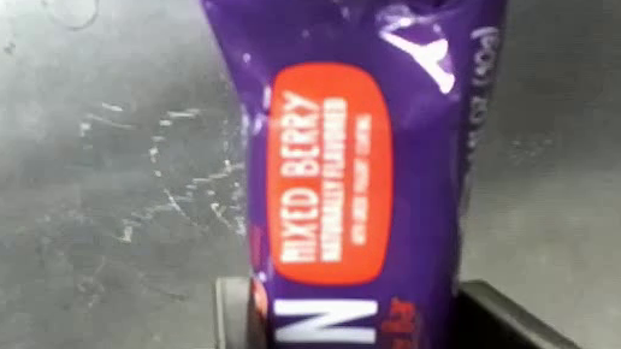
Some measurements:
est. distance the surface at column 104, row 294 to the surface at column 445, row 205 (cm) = 13.4
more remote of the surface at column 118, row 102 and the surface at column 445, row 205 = surface at column 118, row 102
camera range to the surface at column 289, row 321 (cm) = 14.9
